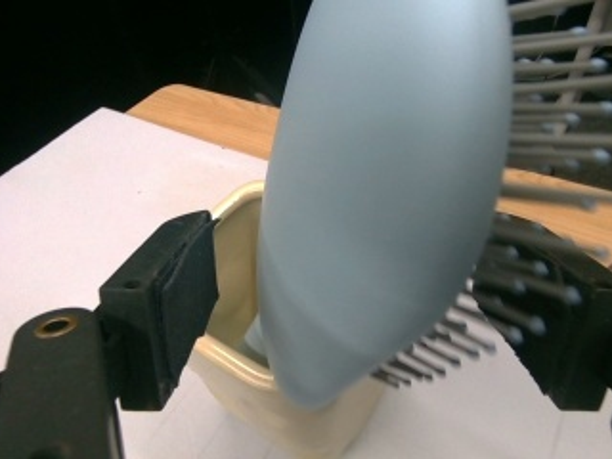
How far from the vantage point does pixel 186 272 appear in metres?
0.083

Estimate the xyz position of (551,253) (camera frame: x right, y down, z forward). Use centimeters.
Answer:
(4.8, 0.5, 8.1)

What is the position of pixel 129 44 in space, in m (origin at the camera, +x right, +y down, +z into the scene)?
(-0.501, -0.524, 1.180)

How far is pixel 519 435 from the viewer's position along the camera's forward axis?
0.202m

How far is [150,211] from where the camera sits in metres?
0.358

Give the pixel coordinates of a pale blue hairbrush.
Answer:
[377, 192]

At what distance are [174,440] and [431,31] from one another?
0.775 ft

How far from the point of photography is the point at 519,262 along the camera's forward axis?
3.29 inches

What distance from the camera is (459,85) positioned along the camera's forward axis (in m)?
0.060

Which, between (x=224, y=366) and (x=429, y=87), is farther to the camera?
(x=224, y=366)

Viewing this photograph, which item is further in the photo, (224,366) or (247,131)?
(247,131)

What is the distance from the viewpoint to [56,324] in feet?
0.223

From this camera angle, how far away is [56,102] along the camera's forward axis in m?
1.059

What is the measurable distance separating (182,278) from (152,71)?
1.367 metres

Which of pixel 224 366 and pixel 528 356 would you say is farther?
pixel 224 366

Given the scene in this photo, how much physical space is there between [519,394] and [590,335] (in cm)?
17.2

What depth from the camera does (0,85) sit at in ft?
3.081

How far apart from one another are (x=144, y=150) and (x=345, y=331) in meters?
0.398
